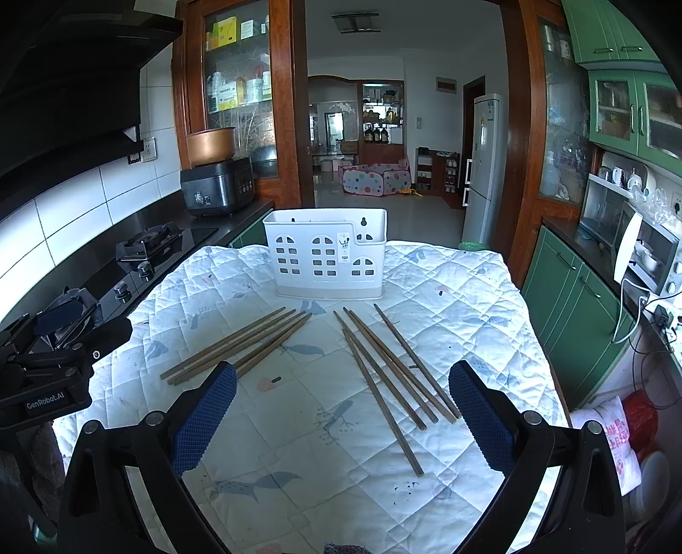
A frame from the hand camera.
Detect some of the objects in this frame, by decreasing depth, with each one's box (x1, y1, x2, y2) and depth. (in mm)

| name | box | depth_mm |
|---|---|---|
| polka dot playpen | [339, 159, 412, 196] | 3769 |
| white refrigerator | [462, 94, 507, 247] | 1689 |
| green kitchen cabinet | [228, 210, 272, 248] | 1026 |
| copper pot | [186, 127, 235, 167] | 851 |
| white plastic basket | [263, 208, 387, 299] | 410 |
| wooden chopstick | [168, 310, 298, 384] | 344 |
| wooden chopstick | [234, 313, 312, 378] | 340 |
| wooden chopstick | [343, 328, 424, 476] | 228 |

